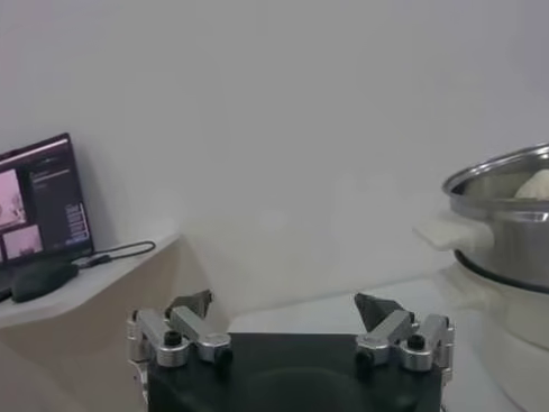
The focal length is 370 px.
what is distance of pixel column 180, row 30 to the camera
Answer in a sentence. In camera coordinates, pixel column 180, row 30 has a depth of 75.6 cm.
I need to know: is pixel column 206, row 109 nearer the camera than pixel column 472, row 135 is? (Y/N) N
Estimate how far from the lens pixel column 373, row 283 is. Answer in a sentence. From the viewpoint of this photo, pixel column 373, row 283 is 70.1 cm away.
I want to know how far pixel column 472, row 135 is from pixel column 18, row 31. Answer in a sentence. A string stretched from pixel column 472, row 135 to pixel column 18, row 31 would measure 99.5 cm.
Is the separation between pixel column 18, row 31 and the camera under 50 cm? (Y/N) N
I want to know how far pixel column 510, row 37 is from the camera. Answer in a sentence. The camera sees pixel column 510, row 37 at a depth of 62.5 cm.
